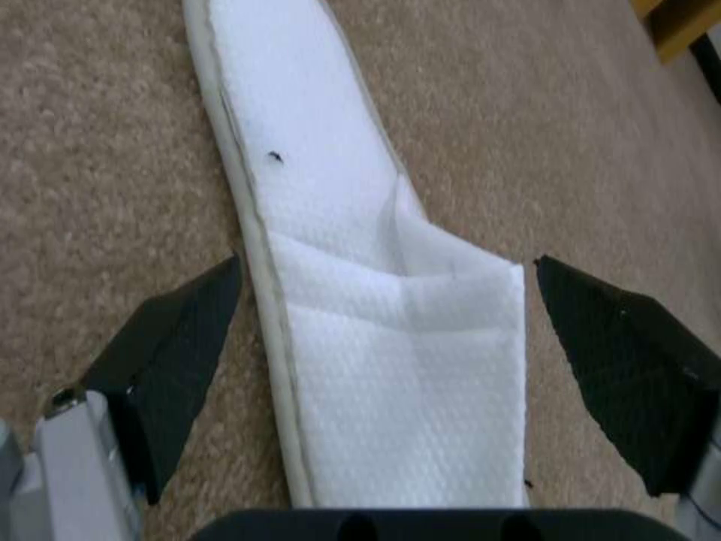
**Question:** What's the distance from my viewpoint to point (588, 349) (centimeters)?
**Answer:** 9.8 centimeters.

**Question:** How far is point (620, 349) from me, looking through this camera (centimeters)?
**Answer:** 8.7 centimeters.

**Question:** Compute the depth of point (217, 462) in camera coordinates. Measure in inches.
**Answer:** 4.5 inches.

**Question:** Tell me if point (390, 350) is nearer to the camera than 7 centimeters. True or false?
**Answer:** False.

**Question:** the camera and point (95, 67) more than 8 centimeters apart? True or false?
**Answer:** True.

